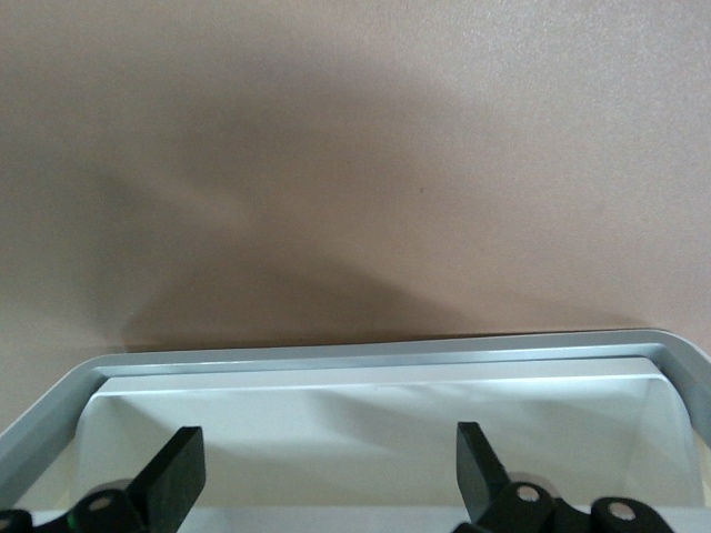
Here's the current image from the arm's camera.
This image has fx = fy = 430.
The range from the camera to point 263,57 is 14.9 centimeters.
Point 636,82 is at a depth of 14.1 centimeters.
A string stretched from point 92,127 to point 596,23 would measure 18.3 centimeters.
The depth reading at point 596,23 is 13.4 centimeters.
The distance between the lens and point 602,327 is 18.5 centimeters.
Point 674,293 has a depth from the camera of 17.4 centimeters.
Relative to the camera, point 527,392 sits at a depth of 17.6 centimeters.
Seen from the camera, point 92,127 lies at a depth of 16.7 centimeters.
